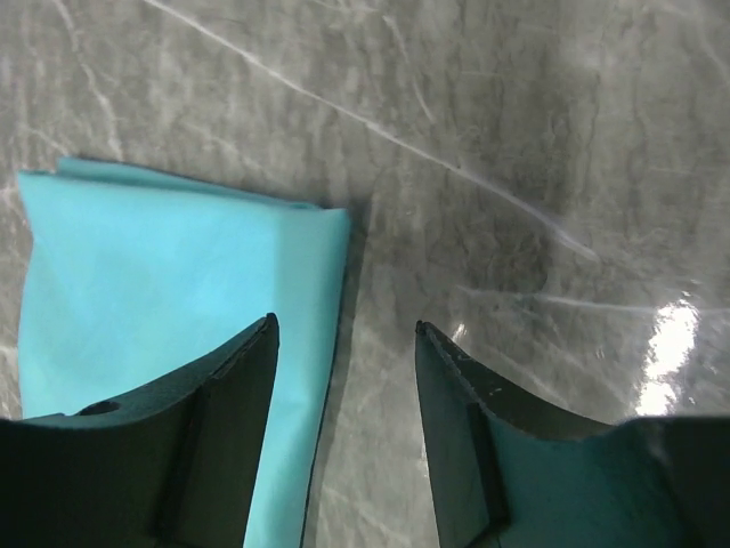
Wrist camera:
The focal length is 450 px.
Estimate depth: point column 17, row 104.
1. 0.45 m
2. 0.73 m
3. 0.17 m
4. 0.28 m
4.
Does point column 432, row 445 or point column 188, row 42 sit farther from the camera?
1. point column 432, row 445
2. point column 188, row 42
2.
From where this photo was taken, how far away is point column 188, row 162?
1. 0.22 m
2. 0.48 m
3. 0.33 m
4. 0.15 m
1.
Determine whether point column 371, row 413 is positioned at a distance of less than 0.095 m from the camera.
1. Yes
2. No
2.
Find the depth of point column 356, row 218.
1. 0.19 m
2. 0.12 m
1.
